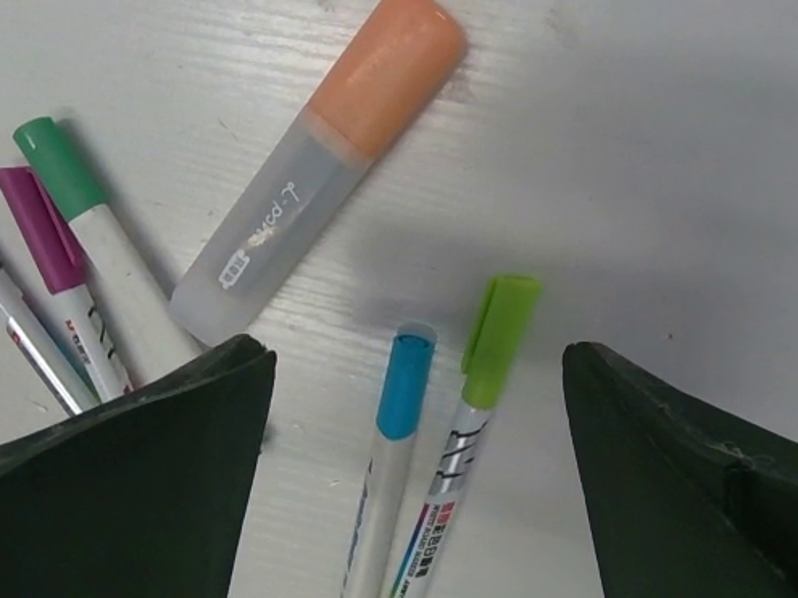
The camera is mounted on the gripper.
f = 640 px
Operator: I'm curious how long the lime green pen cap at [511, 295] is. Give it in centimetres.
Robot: about 4.2 centimeters
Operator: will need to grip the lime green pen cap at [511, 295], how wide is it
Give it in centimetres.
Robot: about 1.4 centimeters
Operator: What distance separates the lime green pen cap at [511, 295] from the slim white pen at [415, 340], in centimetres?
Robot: about 3.3 centimeters
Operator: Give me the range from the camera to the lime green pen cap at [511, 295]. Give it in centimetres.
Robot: about 17.9 centimeters
